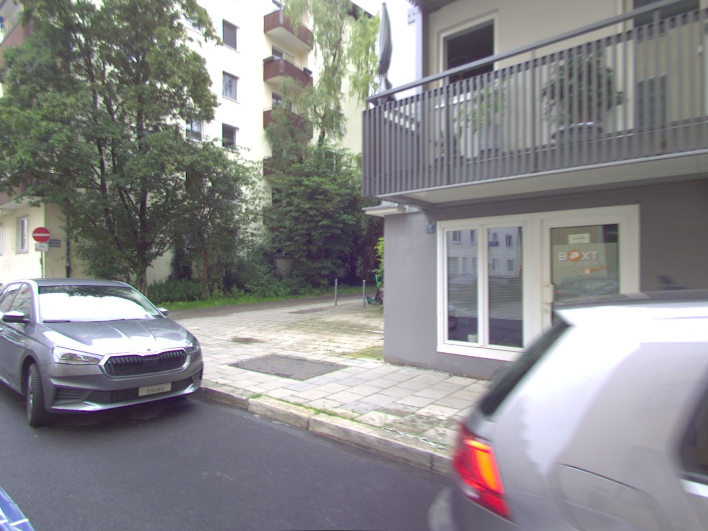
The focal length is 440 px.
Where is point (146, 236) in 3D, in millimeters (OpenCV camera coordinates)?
(-7352, -975, 15286)

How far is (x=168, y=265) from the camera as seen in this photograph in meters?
20.7

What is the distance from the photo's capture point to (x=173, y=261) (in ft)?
68.8

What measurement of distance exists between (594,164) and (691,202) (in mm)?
1633

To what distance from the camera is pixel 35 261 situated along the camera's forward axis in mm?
17286

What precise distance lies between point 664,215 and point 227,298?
1681 centimetres

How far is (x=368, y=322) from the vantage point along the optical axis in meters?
11.7

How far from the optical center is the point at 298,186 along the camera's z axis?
21.3m

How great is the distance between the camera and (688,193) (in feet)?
15.0

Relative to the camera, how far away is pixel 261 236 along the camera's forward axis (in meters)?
23.6

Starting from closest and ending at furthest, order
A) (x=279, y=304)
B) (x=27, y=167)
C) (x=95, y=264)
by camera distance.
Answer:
(x=27, y=167) < (x=95, y=264) < (x=279, y=304)

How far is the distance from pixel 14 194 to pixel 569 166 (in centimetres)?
1714

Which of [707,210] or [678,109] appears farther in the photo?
[707,210]

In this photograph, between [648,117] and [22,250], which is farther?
[22,250]

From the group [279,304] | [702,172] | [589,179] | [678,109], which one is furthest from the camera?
[279,304]

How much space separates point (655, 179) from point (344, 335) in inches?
261

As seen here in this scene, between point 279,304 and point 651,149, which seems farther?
point 279,304

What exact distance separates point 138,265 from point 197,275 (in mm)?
6266

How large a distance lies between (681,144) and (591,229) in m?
1.76

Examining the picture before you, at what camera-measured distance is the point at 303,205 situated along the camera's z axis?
20.0 m

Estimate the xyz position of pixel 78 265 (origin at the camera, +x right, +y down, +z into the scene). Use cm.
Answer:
(-1132, 0, 1759)

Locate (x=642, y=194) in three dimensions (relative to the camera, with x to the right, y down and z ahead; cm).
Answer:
(304, -73, 481)

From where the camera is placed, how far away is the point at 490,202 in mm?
5752
